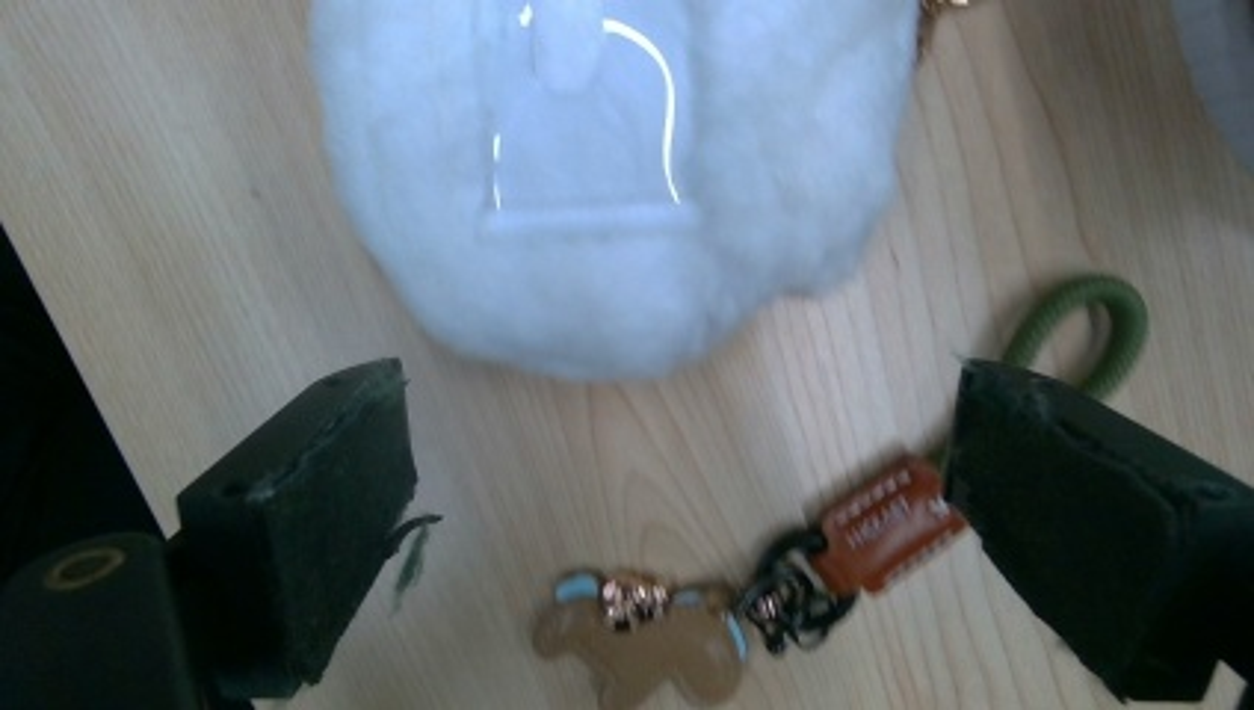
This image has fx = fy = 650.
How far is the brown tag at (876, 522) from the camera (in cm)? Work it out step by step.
Physical span: about 2.3 cm
Opposite edges: (857, 492), (907, 569)
Span in pixels = sqrt((907 - 857)^2 + (569 - 492)^2) = 92 px
Distance = focal length * physical span / span in pixels = 650 * 2.3 / 92 = 16.2 cm
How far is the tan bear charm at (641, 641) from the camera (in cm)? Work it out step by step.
Physical span: about 5.9 cm
Opposite edges: (533, 641), (743, 641)
Span in pixels = 743 - 533 = 210 px
Distance = focal length * physical span / span in pixels = 650 * 5.9 / 210 = 18.3 cm
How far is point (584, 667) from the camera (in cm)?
18.1
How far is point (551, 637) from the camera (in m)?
0.178
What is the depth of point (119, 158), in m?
0.156
